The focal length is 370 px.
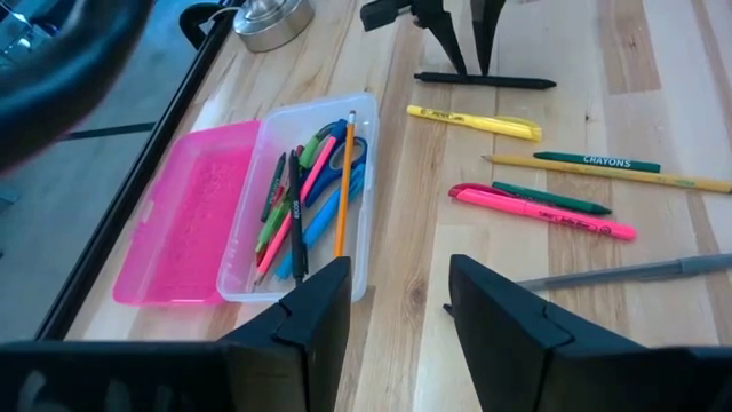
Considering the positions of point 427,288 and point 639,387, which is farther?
point 427,288

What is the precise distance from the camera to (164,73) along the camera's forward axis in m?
2.563

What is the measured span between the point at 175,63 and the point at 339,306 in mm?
3011

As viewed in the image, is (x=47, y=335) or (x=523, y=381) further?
(x=47, y=335)

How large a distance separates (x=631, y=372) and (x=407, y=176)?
316 millimetres

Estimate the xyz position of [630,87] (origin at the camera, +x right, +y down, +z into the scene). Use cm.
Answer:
(22.8, -10.6, 31.8)

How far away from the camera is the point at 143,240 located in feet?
1.323

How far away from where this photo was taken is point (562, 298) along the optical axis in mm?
257

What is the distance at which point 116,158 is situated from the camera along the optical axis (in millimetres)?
2217

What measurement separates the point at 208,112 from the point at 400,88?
291 mm

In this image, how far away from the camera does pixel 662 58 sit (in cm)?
32.1

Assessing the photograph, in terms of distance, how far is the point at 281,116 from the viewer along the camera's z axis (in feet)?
1.347

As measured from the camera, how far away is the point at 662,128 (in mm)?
291

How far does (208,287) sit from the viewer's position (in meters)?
0.365

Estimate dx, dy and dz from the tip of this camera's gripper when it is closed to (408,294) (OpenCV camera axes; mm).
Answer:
(22, 49, 187)

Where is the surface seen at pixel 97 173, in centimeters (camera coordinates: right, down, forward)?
(-162.9, -22.0, 220.7)

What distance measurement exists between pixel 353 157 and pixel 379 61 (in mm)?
149

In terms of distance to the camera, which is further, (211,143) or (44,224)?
(44,224)

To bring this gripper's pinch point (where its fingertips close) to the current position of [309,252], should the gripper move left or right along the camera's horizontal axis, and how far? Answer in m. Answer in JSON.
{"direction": "left", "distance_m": 0.065}

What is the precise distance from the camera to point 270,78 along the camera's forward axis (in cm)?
51.9

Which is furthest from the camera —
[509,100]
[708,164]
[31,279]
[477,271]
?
[31,279]

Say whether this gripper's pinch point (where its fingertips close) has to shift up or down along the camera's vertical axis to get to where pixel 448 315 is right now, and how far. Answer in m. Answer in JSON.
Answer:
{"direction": "down", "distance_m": 0.060}

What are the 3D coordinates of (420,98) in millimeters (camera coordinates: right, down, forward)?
(56, -119, 398)

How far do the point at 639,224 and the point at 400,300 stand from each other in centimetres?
18.3

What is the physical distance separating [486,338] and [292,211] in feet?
0.934

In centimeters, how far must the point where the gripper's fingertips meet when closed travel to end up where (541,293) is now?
19.5

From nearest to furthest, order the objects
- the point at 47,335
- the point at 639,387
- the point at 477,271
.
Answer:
1. the point at 639,387
2. the point at 477,271
3. the point at 47,335
